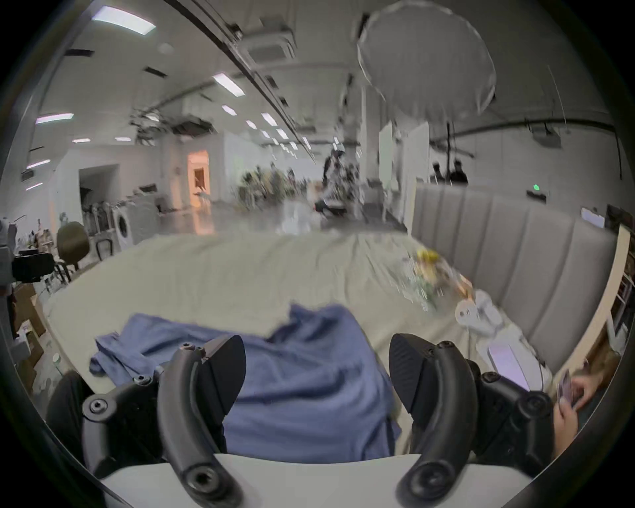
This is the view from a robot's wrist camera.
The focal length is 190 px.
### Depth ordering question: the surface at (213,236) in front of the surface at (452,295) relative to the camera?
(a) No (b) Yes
(a)

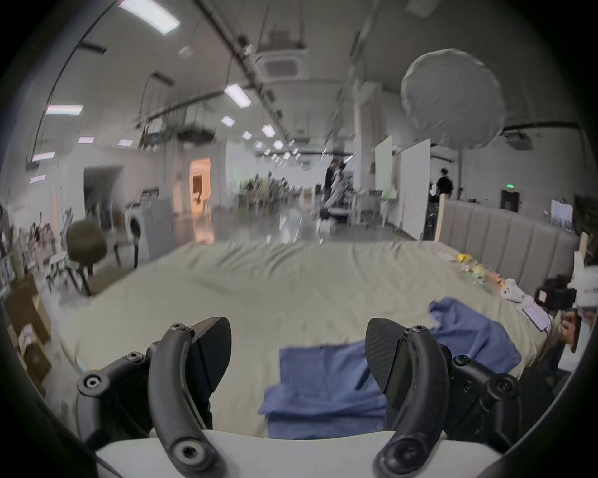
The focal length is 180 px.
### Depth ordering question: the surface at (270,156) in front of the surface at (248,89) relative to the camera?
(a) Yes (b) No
(b)

